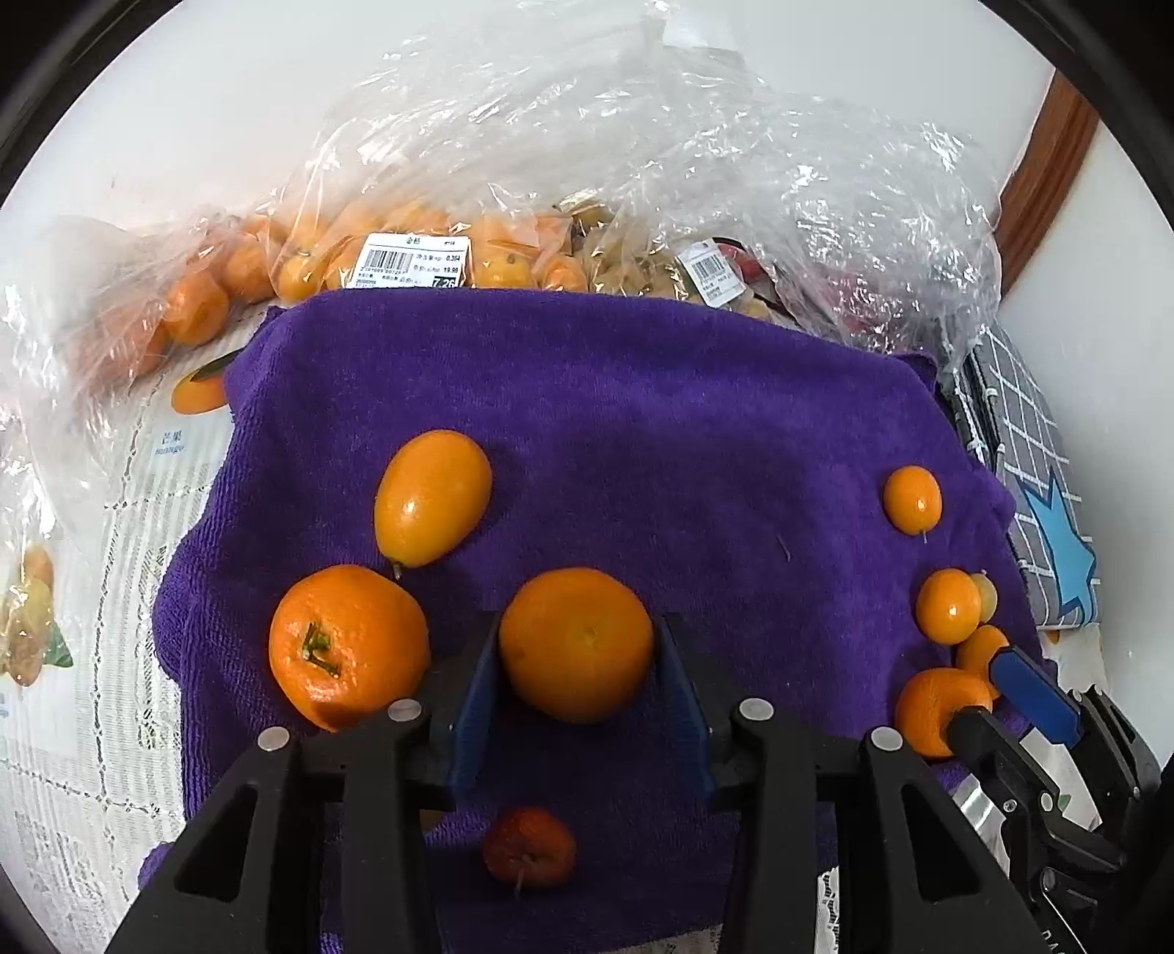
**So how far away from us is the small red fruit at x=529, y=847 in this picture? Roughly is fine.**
8 cm

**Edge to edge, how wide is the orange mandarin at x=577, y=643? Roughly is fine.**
4 cm

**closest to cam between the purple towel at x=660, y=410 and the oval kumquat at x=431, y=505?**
the oval kumquat

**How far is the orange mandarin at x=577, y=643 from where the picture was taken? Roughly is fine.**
10 cm

